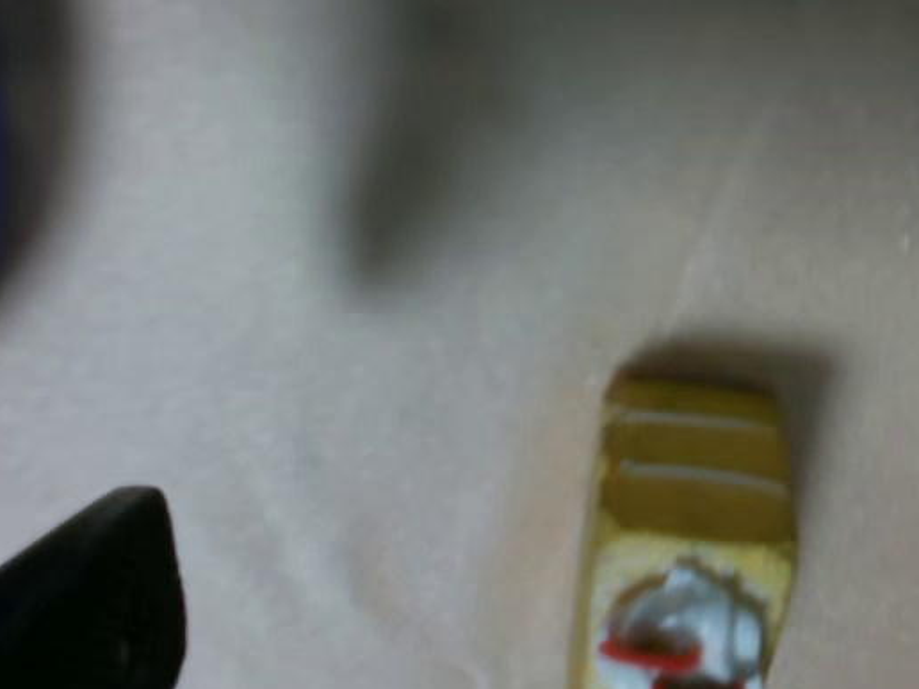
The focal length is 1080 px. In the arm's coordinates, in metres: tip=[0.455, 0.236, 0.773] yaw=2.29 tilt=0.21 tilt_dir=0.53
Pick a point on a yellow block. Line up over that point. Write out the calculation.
Yellow block: pixel (693, 483)
Spot straight below the gripper: (603, 446)
Offset right in the image ≈ 0.011 m
Offset up in the image ≈ -0.006 m
Image right, in the arm's axes = (cos(yaw), sin(yaw)) = (cos(2.29), sin(2.29)) = (-0.659, 0.752)
Image up, in the arm's axes = (-sin(yaw), cos(yaw)) = (-0.752, -0.659)
Move = offset right × image right + offset up × image up = 0.011 × (-0.659, 0.752) + (-0.006) × (-0.752, -0.659) = (-0.003, 0.012) m
Goal = tip + move = (0.455, 0.236) + (-0.003, 0.012) = (0.452, 0.248) m
Length of the move = √((-0.003)² + 0.012²) = 0.012 m
Lined up before the move (within 0.02 m)? 0.012 < 0.02, so yes
